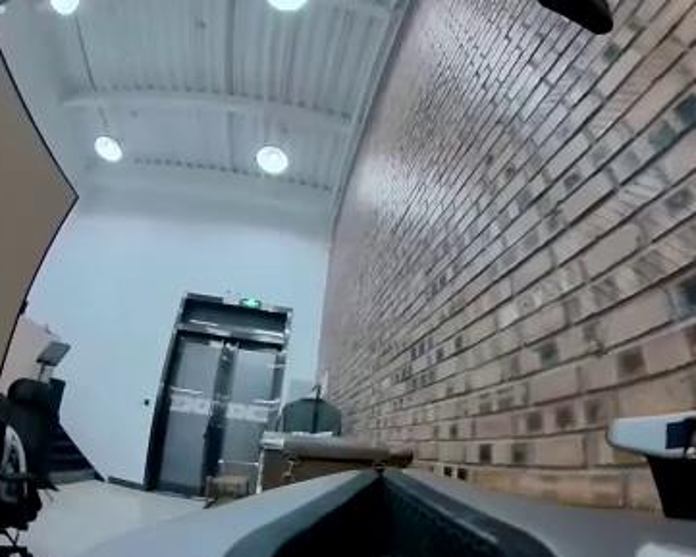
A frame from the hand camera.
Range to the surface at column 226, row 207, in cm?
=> Its depth is about 547.8 centimetres.
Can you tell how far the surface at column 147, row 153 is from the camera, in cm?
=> Close to 519.1 centimetres.
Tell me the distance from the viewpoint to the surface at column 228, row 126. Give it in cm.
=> 483.6 centimetres or so.
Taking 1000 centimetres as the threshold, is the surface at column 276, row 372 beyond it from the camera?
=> no
